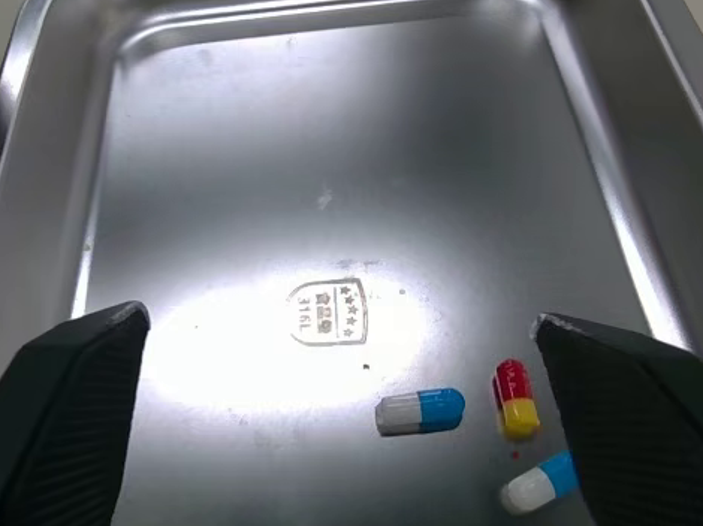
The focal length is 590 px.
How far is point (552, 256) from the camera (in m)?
0.166
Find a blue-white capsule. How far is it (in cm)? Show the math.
Location: (428, 410)
Edges: (375, 417), (464, 407)
Size in the image = √((464 − 375)² + (417 − 407)²) = 90 px
Actual size ≈ 2.2 cm
Distance from the camera = focal length × actual size / size in the image = 590 × 2.2 / 90 = 14.4 cm
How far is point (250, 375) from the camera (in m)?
0.157
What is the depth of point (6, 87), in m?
0.188
